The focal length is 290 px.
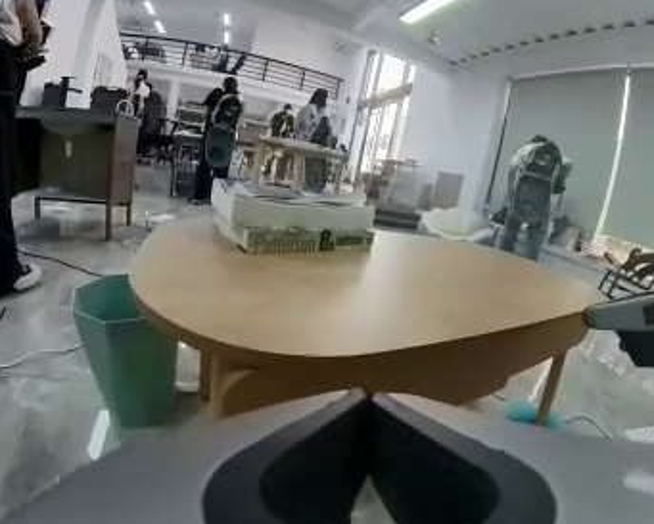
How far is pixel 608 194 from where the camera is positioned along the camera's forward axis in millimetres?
2198

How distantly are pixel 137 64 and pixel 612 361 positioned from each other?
10889 millimetres

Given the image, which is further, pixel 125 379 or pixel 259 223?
pixel 125 379

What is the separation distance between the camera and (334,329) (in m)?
0.25

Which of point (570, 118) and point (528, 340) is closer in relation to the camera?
point (528, 340)

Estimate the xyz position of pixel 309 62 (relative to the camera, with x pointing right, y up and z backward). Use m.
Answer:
(-0.681, 6.288, -8.081)

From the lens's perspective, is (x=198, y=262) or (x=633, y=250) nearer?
(x=198, y=262)

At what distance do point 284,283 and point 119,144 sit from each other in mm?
1857

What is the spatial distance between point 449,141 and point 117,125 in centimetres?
455.4

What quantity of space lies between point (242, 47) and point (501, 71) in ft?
25.38

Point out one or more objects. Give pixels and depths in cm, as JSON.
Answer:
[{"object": "green waste bin", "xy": [127, 340], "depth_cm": 47.8}]

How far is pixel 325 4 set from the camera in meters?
3.20

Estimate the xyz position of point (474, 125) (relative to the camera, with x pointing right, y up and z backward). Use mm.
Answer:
(2241, 2119, -3840)

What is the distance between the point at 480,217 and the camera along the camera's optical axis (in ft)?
10.65

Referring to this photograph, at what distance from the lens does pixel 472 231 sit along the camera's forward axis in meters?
3.14

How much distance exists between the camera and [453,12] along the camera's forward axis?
2657 millimetres

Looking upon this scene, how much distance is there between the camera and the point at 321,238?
1.553ft

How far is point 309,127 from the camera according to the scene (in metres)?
3.26
